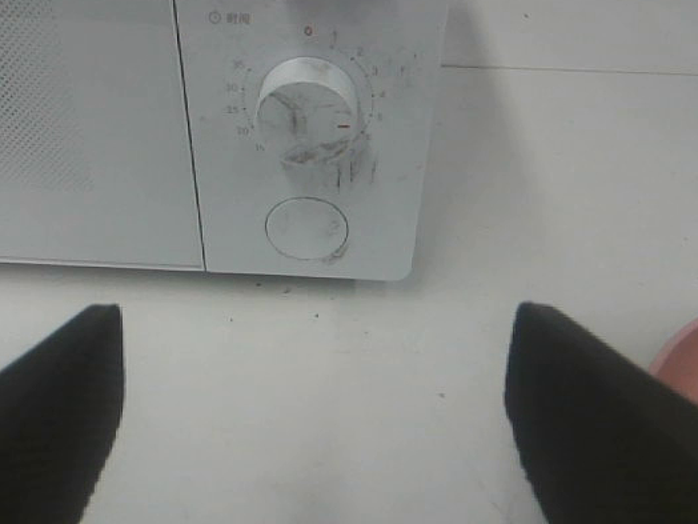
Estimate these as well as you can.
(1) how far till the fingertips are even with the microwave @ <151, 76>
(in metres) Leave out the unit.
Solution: 0.144
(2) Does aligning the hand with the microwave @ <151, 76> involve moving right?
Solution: no
